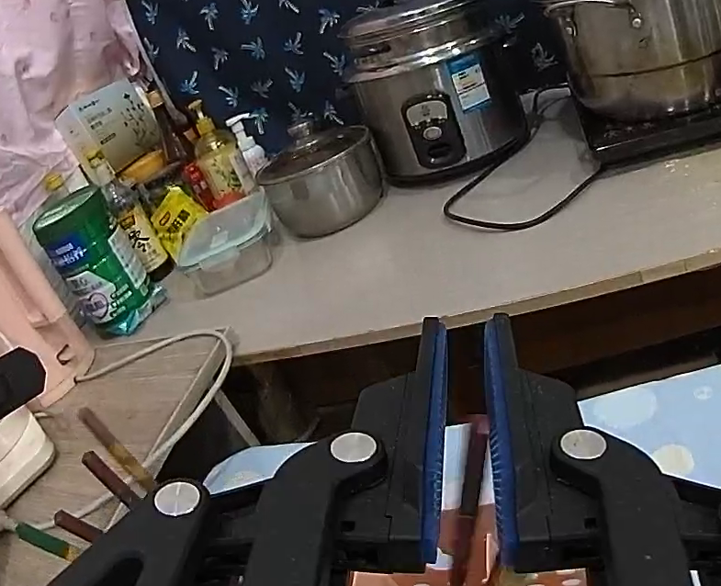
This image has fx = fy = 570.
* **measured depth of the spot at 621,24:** 54 centimeters
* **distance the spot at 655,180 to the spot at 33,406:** 81 centimeters
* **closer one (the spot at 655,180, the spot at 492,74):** the spot at 655,180
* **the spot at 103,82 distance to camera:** 106 centimeters
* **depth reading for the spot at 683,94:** 58 centimeters
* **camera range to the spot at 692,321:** 61 centimeters
